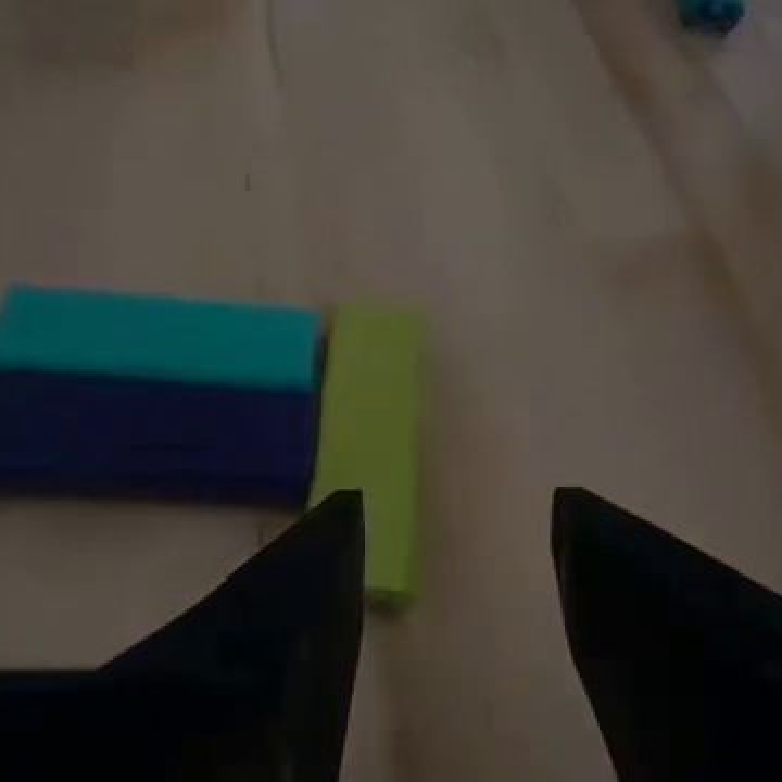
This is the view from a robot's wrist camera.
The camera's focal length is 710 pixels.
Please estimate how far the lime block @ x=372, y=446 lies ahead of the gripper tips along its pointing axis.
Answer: 5.3 centimetres
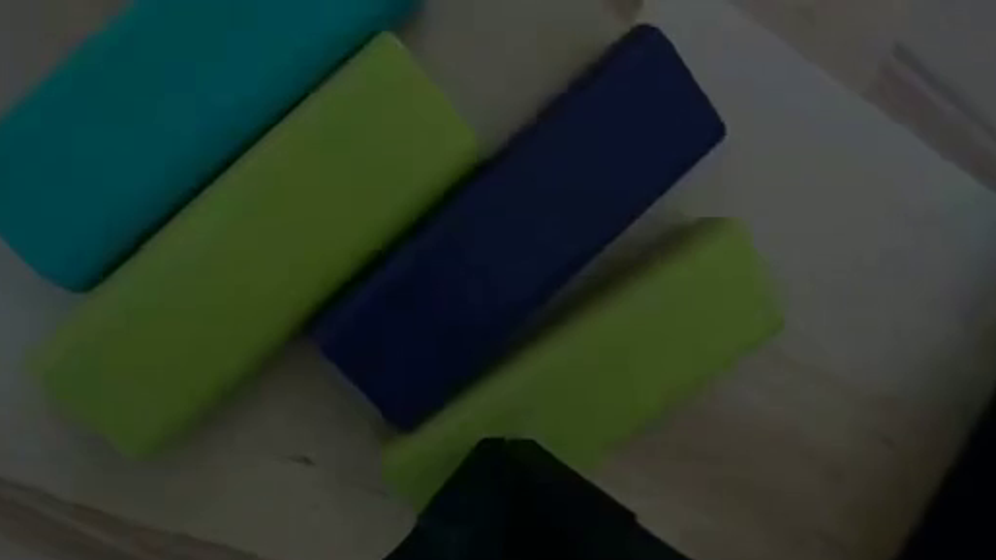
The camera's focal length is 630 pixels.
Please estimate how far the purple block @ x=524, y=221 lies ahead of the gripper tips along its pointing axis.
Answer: 1.1 centimetres
